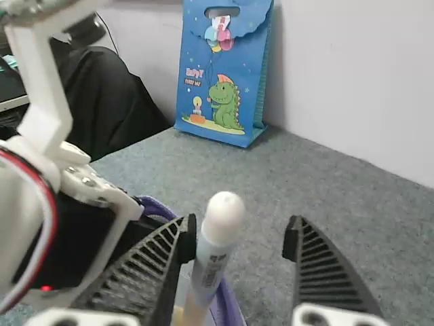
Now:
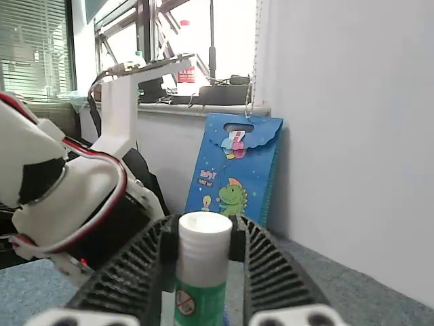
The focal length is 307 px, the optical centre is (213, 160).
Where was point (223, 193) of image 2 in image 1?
[213, 92]
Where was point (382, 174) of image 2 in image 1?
[388, 55]
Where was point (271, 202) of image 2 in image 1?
[266, 94]
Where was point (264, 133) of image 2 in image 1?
[253, 16]
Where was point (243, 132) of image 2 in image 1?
[227, 18]
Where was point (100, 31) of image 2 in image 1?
out of view
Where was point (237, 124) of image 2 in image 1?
[220, 7]
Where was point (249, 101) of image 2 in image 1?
out of view
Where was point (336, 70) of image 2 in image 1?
out of view
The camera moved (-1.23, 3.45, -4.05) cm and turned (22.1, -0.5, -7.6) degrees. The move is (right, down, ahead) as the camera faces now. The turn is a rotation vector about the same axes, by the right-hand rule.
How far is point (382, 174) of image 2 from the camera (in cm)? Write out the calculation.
Match in image 1: (388, 55)
Lens distortion: small
With the camera's turn undone = (388, 55) rotated by (-22.1, 0.5, 7.6) degrees = (389, 200)
Shift in y = 200 - 174 = 26 px
Pixels from centre = 200 - 160 = 40 px
Depth = (focal length * move down - pixels from centre * move ahead) / shift = (307 * 3.45 - 40 * (-4.05)) / 26 = (1059.15 - (-162)) / 26 = 1221.15 / 26 = 47.0 cm
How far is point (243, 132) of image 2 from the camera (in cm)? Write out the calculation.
Match in image 1: (227, 18)
Lens distortion: small
With the camera's turn undone = (227, 18) rotated by (-22.1, 0.5, 7.6) degrees = (238, 148)
Shift in y = 148 - 132 = 16 px
Pixels from centre = 148 - 160 = -12 px
Depth = (focal length * move down - pixels from centre * move ahead) / shift = (307 * 3.45 - (-12) * (-4.05)) / 16 = (1059.15 - 48.6) / 16 = 1010.55 / 16 = 63.2 cm
